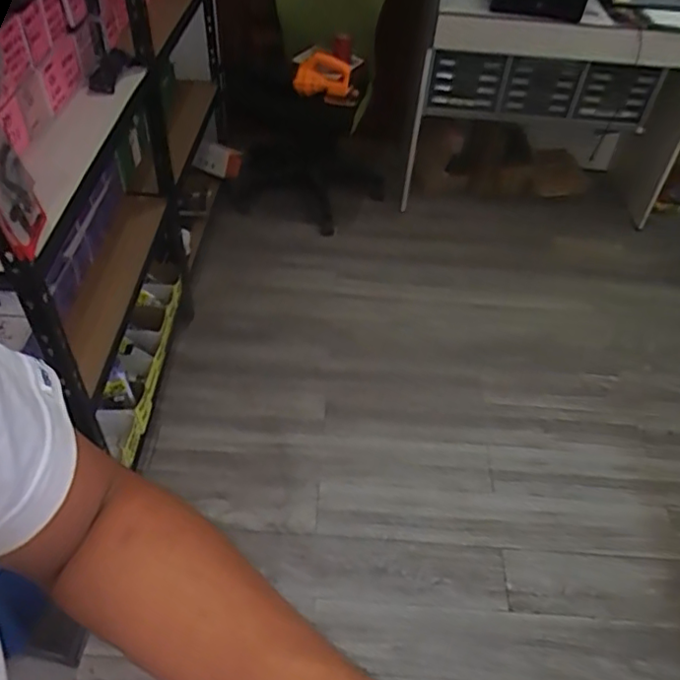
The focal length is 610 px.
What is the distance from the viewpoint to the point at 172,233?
1.713 m

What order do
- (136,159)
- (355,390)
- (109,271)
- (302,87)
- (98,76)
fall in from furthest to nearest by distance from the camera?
(302,87) → (355,390) → (136,159) → (109,271) → (98,76)

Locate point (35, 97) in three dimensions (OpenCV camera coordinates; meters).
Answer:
(-0.528, -0.422, 1.058)

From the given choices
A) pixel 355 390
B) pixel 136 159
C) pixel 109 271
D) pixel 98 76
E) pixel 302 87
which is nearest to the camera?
pixel 98 76

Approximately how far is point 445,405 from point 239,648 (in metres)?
1.483

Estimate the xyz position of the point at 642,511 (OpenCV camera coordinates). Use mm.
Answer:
(762, 434, 1538)

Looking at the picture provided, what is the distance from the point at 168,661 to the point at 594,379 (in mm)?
1777

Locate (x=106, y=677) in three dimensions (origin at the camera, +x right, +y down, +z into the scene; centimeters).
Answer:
(-46.1, 66.8, 118.5)

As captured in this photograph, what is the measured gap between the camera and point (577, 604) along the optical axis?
136.7cm

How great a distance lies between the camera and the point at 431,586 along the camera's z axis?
134.7cm

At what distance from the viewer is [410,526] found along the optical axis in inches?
56.96

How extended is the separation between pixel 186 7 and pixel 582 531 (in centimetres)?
177.4

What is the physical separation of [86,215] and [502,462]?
1.184 meters

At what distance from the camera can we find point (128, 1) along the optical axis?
1.244 meters

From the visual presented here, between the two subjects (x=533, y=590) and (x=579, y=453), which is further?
(x=579, y=453)

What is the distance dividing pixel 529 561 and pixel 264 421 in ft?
2.469

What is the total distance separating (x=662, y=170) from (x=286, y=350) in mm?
1510

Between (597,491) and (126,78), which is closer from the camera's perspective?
(126,78)

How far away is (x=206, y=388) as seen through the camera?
5.629 feet

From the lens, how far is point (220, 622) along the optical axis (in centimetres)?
31.1

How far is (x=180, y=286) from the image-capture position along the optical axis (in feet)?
5.462

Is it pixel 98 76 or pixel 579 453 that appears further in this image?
pixel 579 453

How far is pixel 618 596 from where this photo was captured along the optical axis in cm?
139.0
